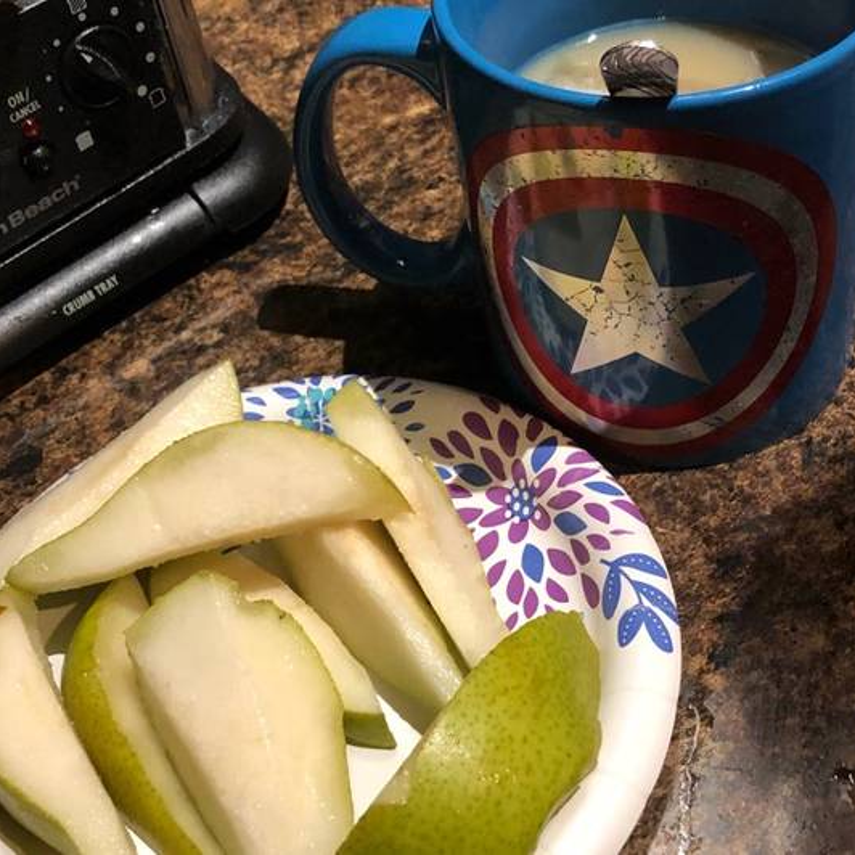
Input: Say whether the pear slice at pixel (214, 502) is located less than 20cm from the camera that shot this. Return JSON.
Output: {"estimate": false}
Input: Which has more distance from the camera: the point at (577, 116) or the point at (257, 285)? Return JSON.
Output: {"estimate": "point at (257, 285)"}
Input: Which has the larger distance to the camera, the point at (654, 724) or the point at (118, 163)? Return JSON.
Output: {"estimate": "point at (118, 163)"}
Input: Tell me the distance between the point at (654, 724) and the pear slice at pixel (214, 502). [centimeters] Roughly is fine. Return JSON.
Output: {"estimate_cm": 11}
